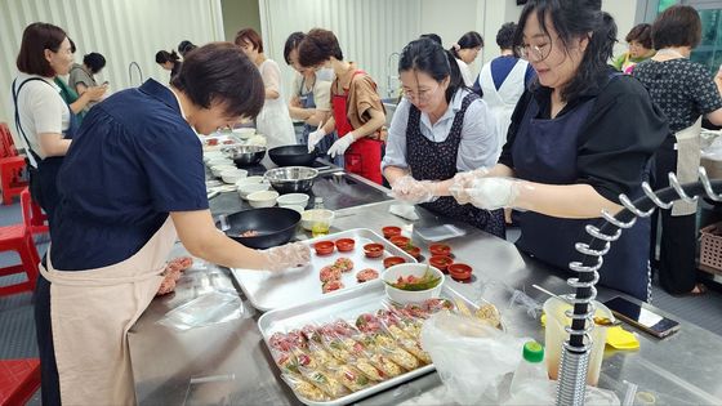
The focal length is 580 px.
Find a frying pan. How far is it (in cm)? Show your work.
Location: (263, 224)
Edges: (219, 227), (299, 222)
Apparent size = sqrt((299 - 219)**2 + (227 - 222)**2) = 80 px
Physical size ~ 25.9 cm
Depth = focal length * physical size / apparent size = 580 * 25.9 / 80 = 187.8 cm
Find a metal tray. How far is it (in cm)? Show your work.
Location: (308, 276)
Edges: (246, 295), (395, 245)
Apparent size = sqrt((395 - 246)**2 + (295 - 245)**2) = 157 px
Physical size ~ 39.9 cm
Depth = focal length * physical size / apparent size = 580 * 39.9 / 157 = 147.4 cm
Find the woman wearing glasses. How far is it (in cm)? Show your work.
Location: (439, 134)
Edges: (420, 39), (457, 219)
Apparent size = sqrt((457 - 420)**2 + (219 - 39)**2) = 184 px
Physical size ~ 60.5 cm
Depth = focal length * physical size / apparent size = 580 * 60.5 / 184 = 190.7 cm
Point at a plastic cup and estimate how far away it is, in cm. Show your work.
Location: (561, 337)
Edges: (547, 300), (598, 380)
Apparent size = sqrt((598 - 547)**2 + (380 - 300)**2) = 95 px
Physical size ~ 17.5 cm
Depth = focal length * physical size / apparent size = 580 * 17.5 / 95 = 106.8 cm
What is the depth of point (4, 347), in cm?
248.2
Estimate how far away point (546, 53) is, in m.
1.370
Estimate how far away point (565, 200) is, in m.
1.307
